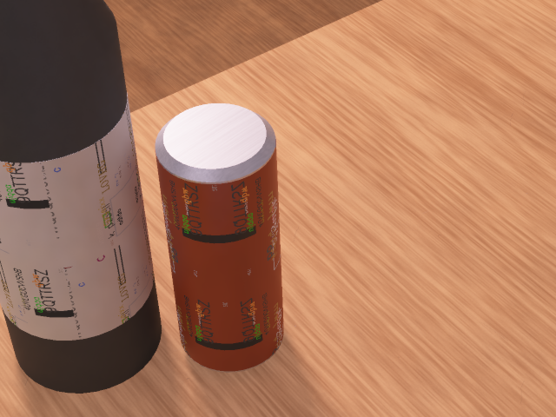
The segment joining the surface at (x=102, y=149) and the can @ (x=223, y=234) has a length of 66 mm.
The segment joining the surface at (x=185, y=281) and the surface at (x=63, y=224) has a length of 70 mm.
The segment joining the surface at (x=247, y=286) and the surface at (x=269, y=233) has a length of 28 mm.
